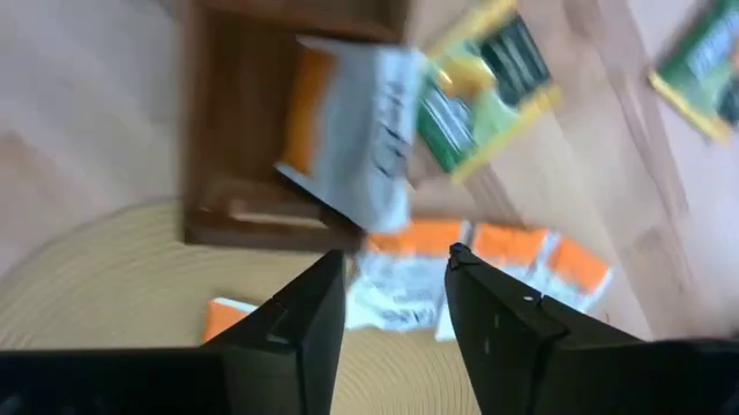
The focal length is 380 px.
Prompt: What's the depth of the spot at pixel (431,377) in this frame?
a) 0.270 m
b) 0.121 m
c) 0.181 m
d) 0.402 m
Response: a

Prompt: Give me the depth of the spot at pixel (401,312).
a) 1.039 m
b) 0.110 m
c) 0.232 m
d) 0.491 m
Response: c

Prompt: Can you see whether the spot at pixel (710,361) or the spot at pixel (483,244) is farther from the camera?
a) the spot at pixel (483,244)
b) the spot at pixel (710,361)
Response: a

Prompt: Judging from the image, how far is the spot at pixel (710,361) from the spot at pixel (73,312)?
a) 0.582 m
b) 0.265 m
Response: b

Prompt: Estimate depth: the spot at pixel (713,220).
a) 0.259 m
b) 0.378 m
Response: a

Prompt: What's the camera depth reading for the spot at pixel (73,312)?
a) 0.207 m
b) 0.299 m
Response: a

